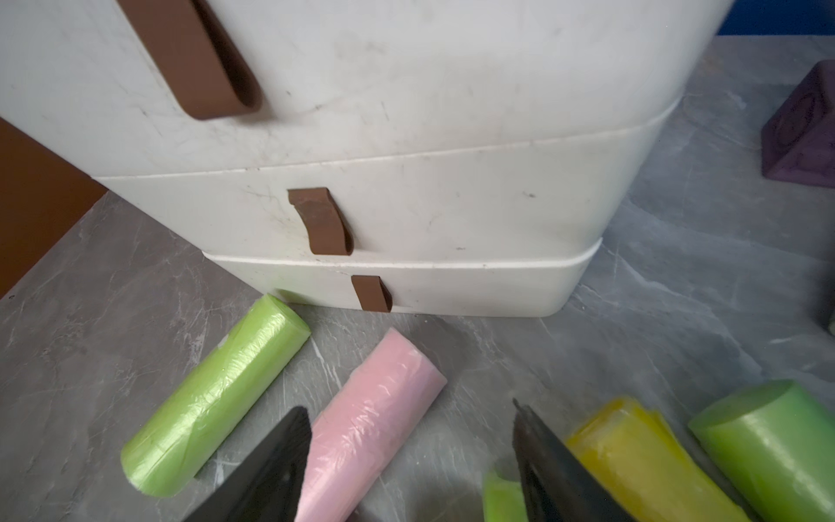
Which vertical direction in image space increases the gripper's clearance from the plain pink roll at pixel (363, 426)? -> up
To open up space between the gripper and the green roll at pixel (178, 439), which way should the gripper move sideways? -> right
right or left: where does the green roll at pixel (178, 439) have to go to get to the plain pink roll at pixel (363, 426)? -> right
